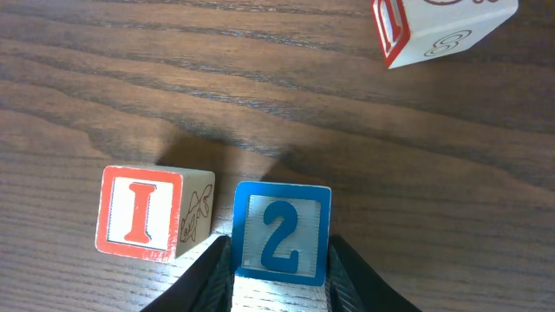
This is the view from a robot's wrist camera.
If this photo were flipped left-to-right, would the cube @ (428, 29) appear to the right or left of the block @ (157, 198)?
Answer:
left
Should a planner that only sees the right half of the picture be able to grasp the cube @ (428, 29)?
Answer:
yes
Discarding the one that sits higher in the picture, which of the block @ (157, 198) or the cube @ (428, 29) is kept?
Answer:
the block
